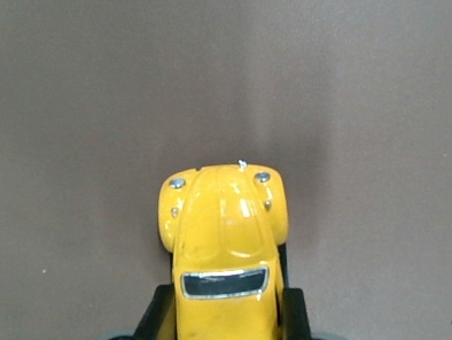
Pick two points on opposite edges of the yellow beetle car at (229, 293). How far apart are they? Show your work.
True size ≈ 3.6 cm
Edge pixels: (174, 293), (282, 293)
Size in pixels = 282 - 174 = 108 px
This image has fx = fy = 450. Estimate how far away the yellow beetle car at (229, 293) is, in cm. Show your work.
Distance = focal length · true size / size in pixels = 450 · 3.6 / 108 = 15.0 cm
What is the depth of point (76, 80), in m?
0.174
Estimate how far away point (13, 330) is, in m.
0.178
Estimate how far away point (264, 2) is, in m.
0.173
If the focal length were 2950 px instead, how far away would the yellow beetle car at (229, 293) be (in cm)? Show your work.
Distance = focal length · true size / size in pixels = 2950 · 3.6 / 108 = 98.3 cm
